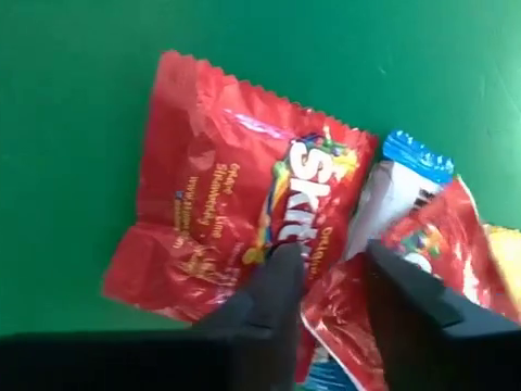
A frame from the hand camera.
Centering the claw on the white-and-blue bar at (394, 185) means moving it 0.020 m to the right and 0.018 m up.
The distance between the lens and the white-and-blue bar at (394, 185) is 0.117 m.
